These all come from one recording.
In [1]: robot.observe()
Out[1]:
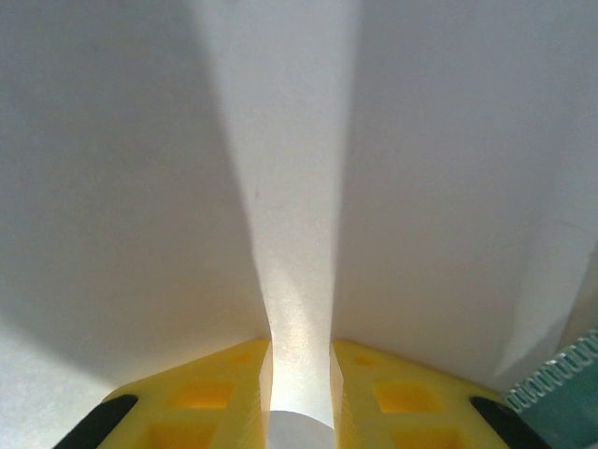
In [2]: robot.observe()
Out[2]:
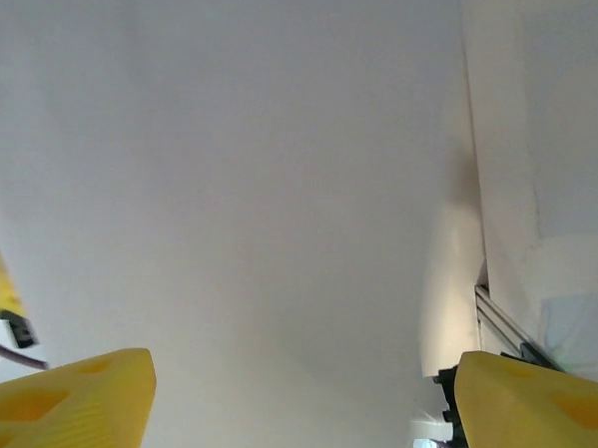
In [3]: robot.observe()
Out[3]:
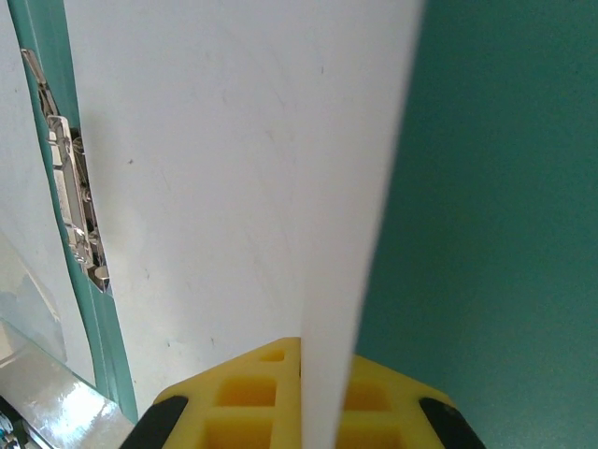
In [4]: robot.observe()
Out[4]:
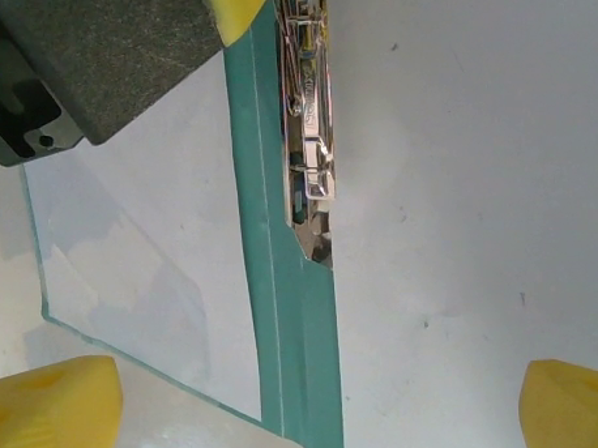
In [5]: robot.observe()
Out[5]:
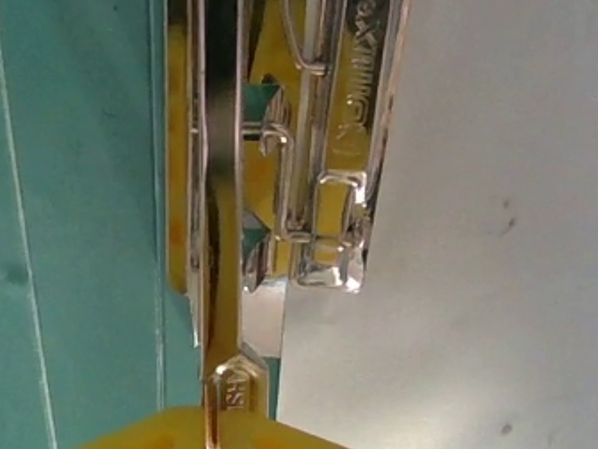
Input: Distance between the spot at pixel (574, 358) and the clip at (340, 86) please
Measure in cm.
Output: About 6.7 cm.
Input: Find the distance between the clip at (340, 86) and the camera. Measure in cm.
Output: About 8.3 cm.
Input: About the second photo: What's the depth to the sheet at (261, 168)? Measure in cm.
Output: About 73.5 cm.
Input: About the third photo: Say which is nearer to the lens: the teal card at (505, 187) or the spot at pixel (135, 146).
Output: The teal card at (505, 187).
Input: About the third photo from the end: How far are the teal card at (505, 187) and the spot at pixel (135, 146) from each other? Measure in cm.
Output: About 14.4 cm.
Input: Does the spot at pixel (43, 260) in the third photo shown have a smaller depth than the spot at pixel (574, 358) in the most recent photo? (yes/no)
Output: No.
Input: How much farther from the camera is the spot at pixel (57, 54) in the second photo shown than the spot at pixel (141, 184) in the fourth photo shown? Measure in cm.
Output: 42.5 cm.
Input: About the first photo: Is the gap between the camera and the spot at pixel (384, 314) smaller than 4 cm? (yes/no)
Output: No.
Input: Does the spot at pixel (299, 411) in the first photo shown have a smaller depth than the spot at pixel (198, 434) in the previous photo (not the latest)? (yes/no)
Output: Yes.
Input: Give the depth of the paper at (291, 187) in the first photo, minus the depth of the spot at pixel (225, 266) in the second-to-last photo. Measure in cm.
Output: -18.2 cm.
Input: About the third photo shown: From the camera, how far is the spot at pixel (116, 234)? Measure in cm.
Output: About 19.2 cm.
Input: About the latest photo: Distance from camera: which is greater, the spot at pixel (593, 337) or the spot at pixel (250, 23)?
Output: The spot at pixel (593, 337).
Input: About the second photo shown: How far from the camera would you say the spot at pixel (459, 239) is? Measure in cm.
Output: About 77.5 cm.
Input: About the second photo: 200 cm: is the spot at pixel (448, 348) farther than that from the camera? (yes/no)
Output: No.
